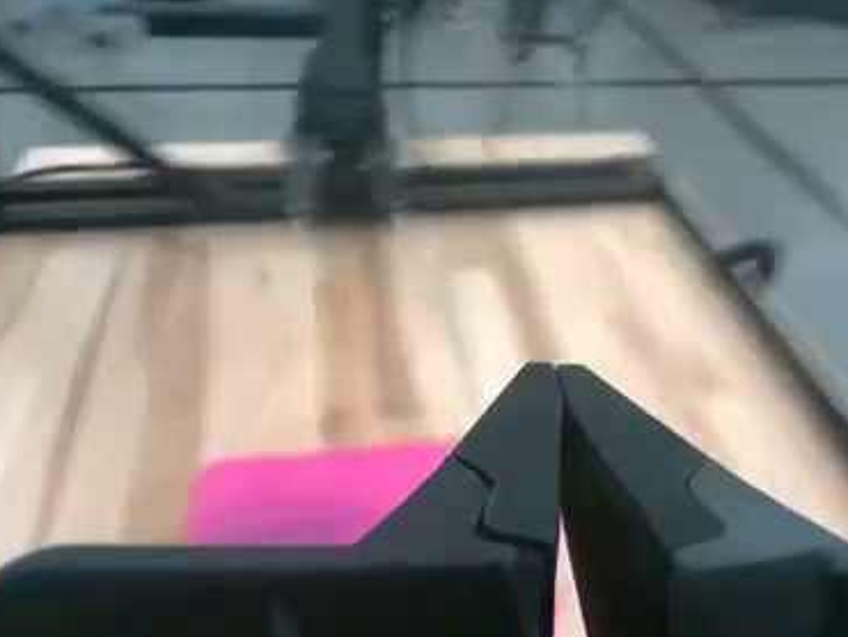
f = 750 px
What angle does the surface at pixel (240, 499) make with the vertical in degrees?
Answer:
88
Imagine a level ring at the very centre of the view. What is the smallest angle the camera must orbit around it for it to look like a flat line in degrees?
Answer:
40
